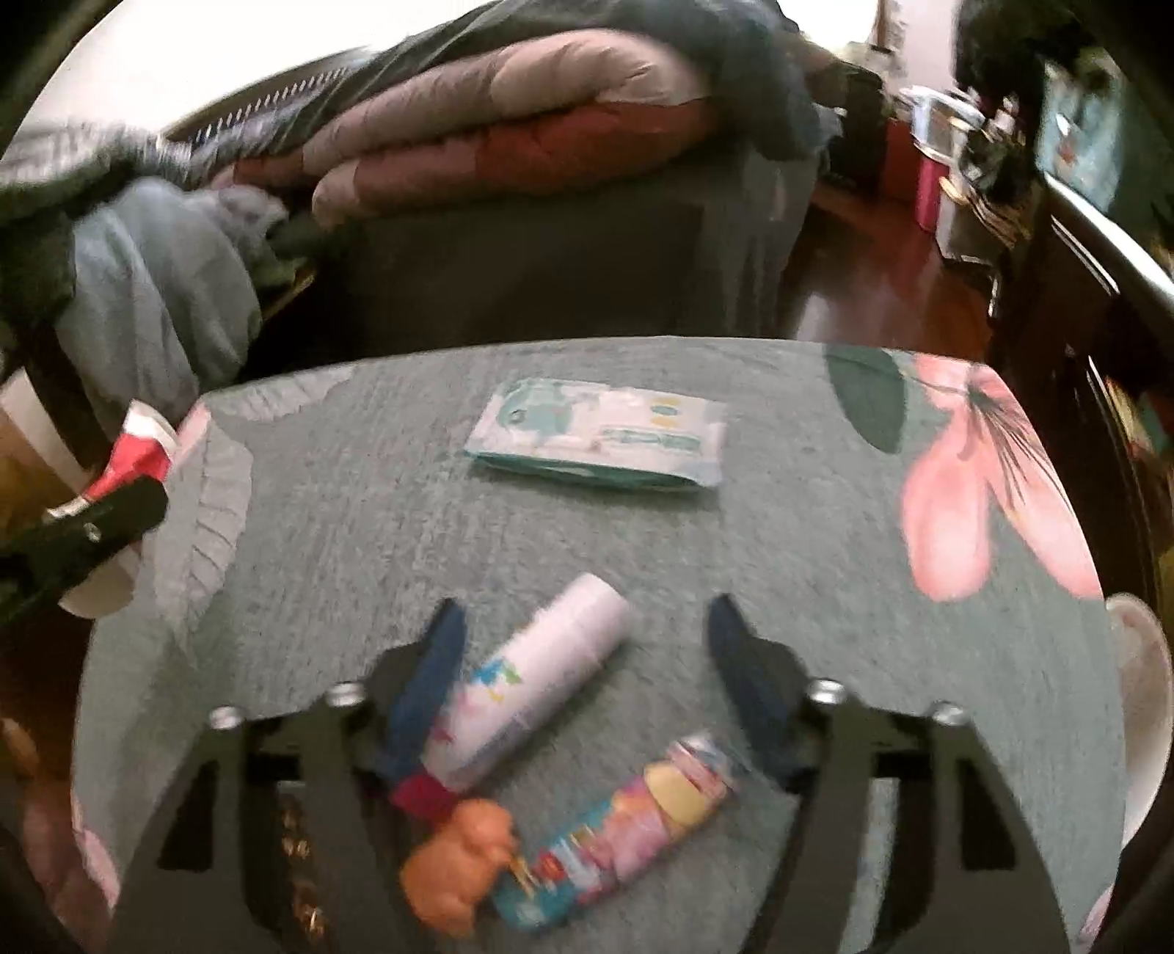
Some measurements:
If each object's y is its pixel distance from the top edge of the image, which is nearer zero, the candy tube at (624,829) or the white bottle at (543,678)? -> the white bottle
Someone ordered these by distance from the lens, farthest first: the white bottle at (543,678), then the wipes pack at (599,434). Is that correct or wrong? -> wrong
